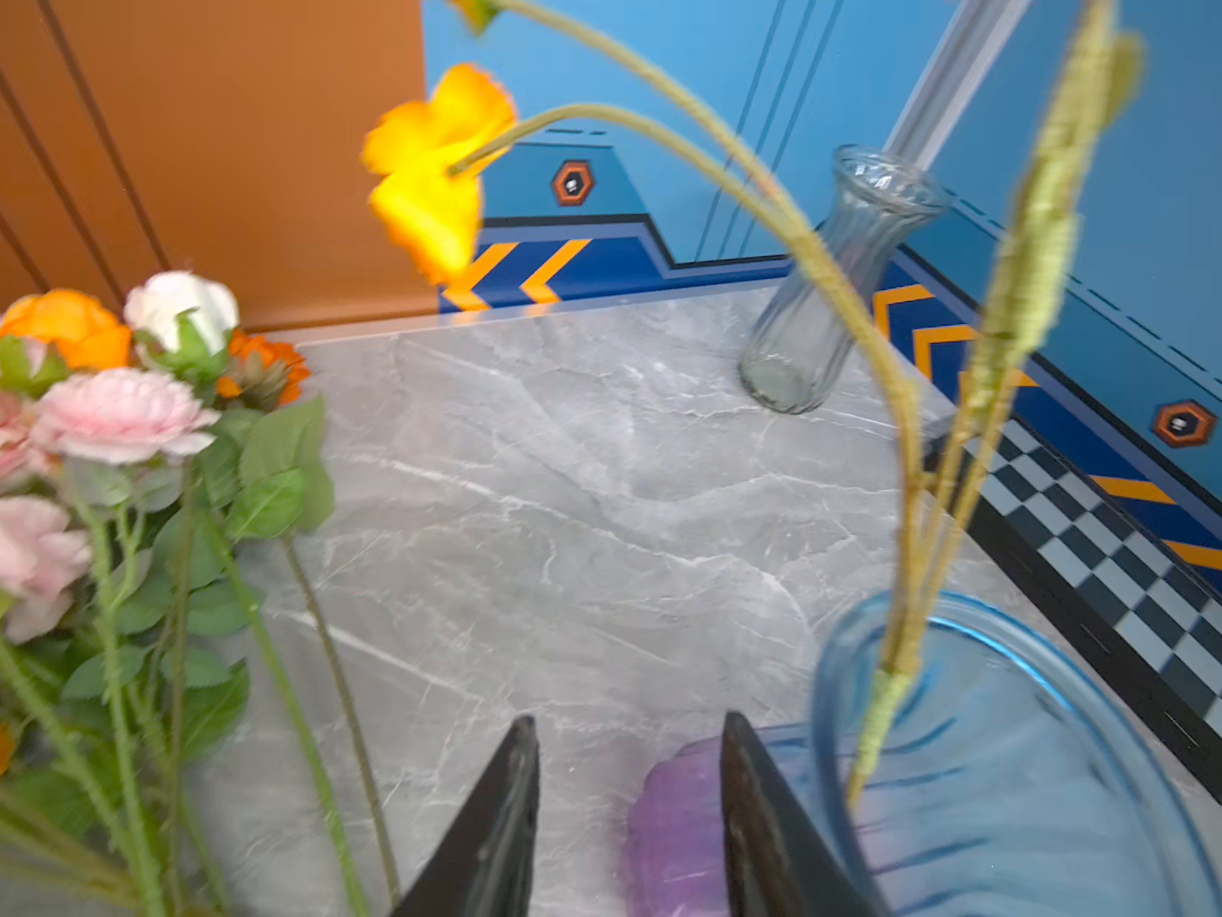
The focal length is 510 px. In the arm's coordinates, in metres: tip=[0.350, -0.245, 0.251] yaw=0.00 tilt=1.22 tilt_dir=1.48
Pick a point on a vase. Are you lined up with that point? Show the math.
Vase: at (890, 196)
Going straight down, the gripper lands at: (516, 883)
Error right in the image ≈ 0.211 m
Error up in the image ≈ 0.366 m
Image right, in the arm's axes = (cos(yaw), sin(yaw)) = (cos(0.00), sin(0.00)) = (1.000, 0.000)
Image up, in the arm's axes = (-sin(yaw), cos(yaw)) = (0.000, 1.000)
Move = error right * image right + error up * image up = 0.211 * (1.000, 0.000) + 0.366 * (0.000, 1.000) = (0.211, 0.366) m
Goal = tip + move = (0.350, -0.245) + (0.211, 0.366) = (0.561, 0.121) m
Distance to move = sqrt(0.211^2 + 0.366^2) = 0.422 m
Lined up (within 0.02 m)? 0.422 >= 0.02, so no
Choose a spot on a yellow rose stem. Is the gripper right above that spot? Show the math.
Yellow rose stem: at (208, 523)
Going straight down, the gripper lands at: (516, 883)
Error right in the image ≈ -0.201 m
Error up in the image ≈ 0.150 m
Image right, in the arm's axes = (cos(yaw), sin(yaw)) = (cos(0.00), sin(0.00)) = (1.000, 0.000)
Image up, in the arm's axes = (-sin(yaw), cos(yaw)) = (0.000, 1.000)
Move = error right * image right + error up * image up = -0.201 * (1.000, 0.000) + 0.150 * (0.000, 1.000) = (-0.201, 0.150) m
Goal = tip + move = (0.350, -0.245) + (-0.201, 0.150) = (0.149, -0.095) m
Distance to move = sqrt((-0.201)^2 + 0.150^2) = 0.251 m
Lined up (within 0.02 m)? 0.251 >= 0.02, so no
